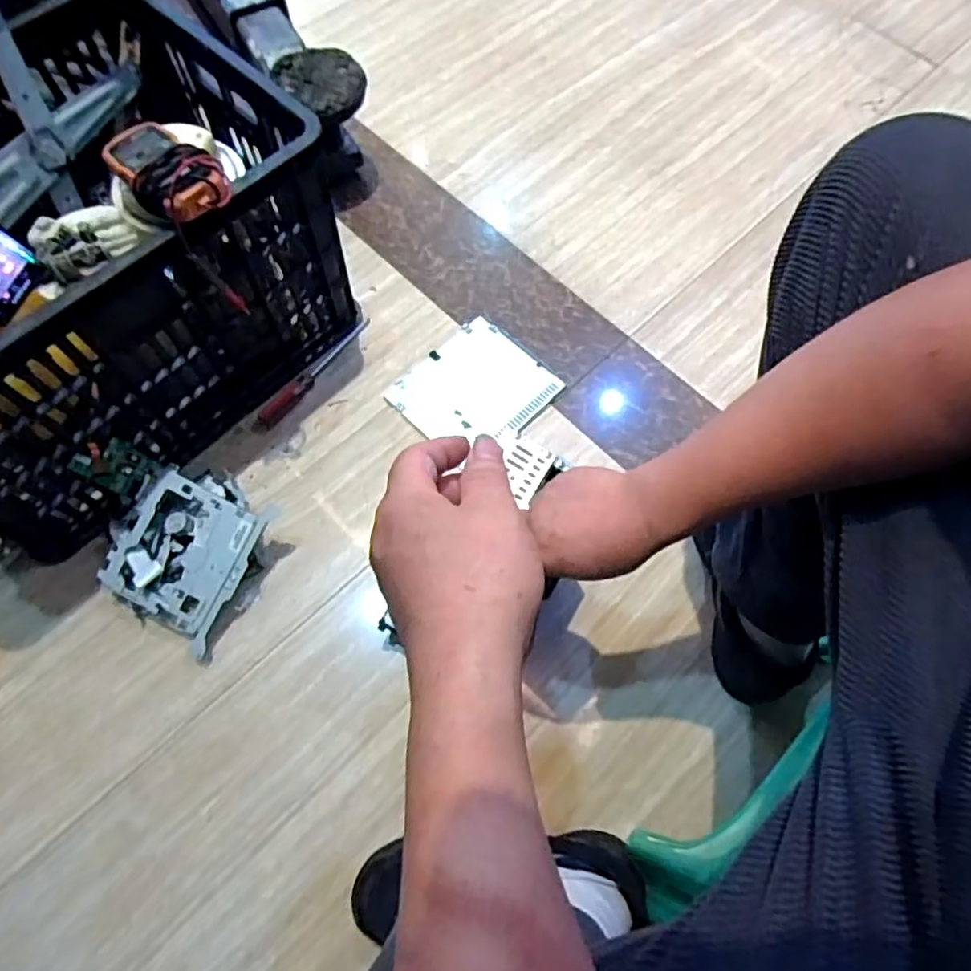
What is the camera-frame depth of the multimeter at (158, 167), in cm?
53.6
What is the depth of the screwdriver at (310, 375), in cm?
79.6
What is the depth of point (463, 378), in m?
0.794
